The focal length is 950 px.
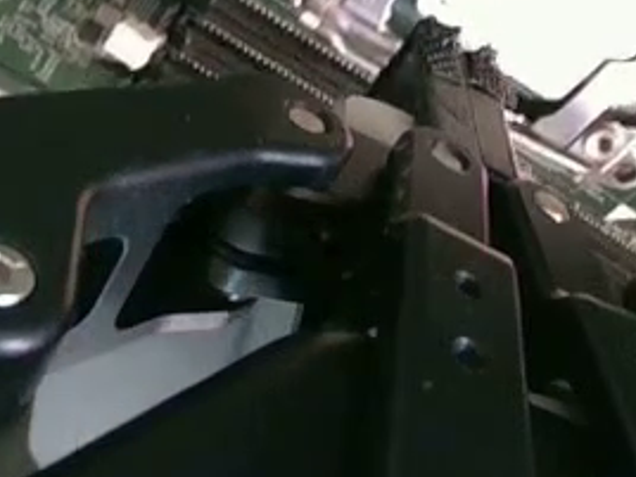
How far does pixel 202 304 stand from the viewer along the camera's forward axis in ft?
0.35

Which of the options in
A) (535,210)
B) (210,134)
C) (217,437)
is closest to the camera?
(217,437)

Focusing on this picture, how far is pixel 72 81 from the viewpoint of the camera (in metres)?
0.21

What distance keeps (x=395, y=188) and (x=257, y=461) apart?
0.159 feet

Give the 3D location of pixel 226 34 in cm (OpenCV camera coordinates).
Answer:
(-1.9, -4.2, 19.2)

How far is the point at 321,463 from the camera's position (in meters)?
0.07

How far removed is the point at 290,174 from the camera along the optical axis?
0.11 meters

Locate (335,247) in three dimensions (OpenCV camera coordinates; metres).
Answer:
(0.002, 0.001, 0.113)

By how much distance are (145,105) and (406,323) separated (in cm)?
3.7

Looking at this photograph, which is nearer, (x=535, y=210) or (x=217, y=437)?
(x=217, y=437)

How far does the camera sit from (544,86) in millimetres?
188

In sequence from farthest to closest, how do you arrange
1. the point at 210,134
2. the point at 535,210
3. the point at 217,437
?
the point at 535,210, the point at 210,134, the point at 217,437

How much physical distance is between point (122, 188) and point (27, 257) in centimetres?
1.5

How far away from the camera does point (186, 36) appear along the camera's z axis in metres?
0.19

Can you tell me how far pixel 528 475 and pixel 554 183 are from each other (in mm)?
150

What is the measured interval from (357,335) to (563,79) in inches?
4.54

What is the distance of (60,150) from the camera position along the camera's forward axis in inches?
3.46

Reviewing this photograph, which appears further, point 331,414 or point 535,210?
point 535,210

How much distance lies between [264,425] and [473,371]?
1.8 cm

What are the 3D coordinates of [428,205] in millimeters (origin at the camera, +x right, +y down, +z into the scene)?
(13, -4, 109)

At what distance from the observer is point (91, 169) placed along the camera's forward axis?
0.287ft

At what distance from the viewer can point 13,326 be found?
0.231ft
